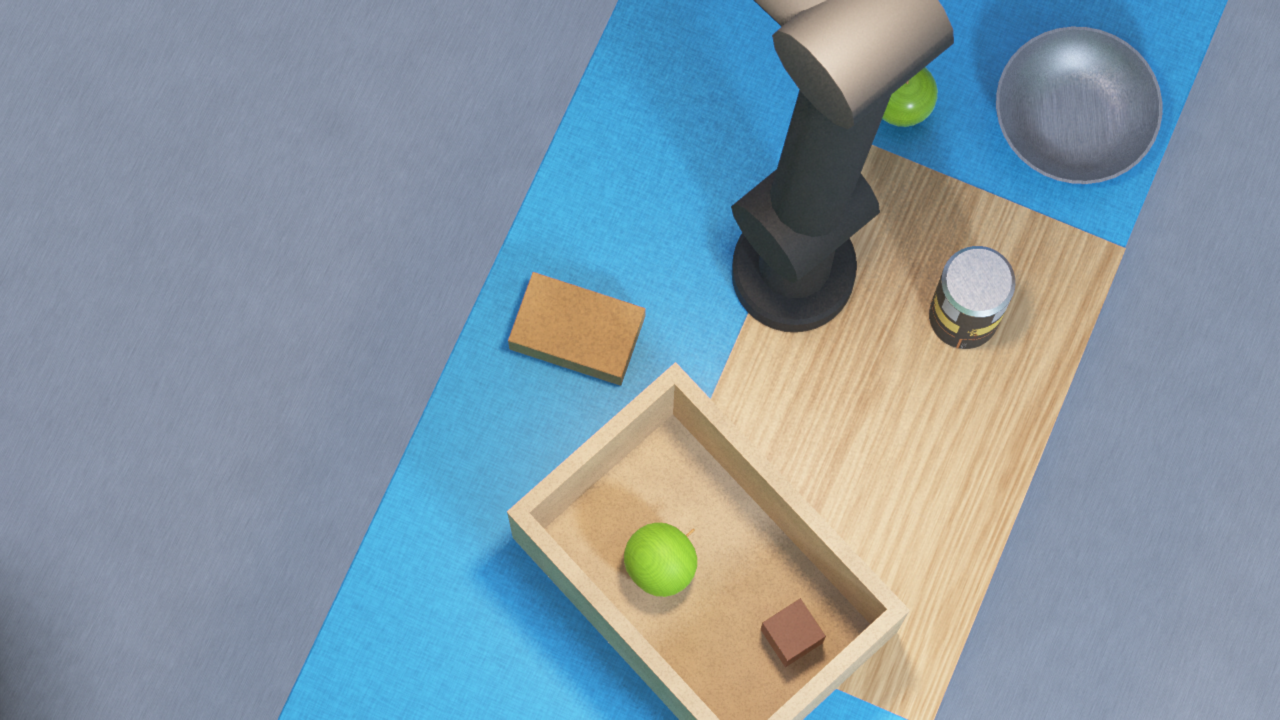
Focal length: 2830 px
[request] Estimate the real-world distance between the bowl seen at <1079, 105> and the can seen at <971, 297>.
[reply] About 0.28 meters.
[request] Next, the distance between the spot at <690, 479> and the box seen at <576, 328>.
[reply] About 0.17 meters.
[request] Please report the distance between the lens and the can seen at <971, 297>.
[reply] About 2.52 meters.
[request] Give me the depth of the cube seen at <792, 632>.
[reply] About 2.52 meters.
[request] From the camera's point of view, is the spot at <1190, 491> or the box seen at <576, 328> farther away?
[reply] The spot at <1190, 491>.
[request] What's the camera's distance to the bowl seen at <1079, 105>?
[reply] About 2.69 meters.
[request] Camera-to-spot at <690, 479> range?
[reply] About 2.60 meters.
[request] Where along the depth axis is the spot at <933, 454>, counting from the camera?
[reply] About 2.61 meters.
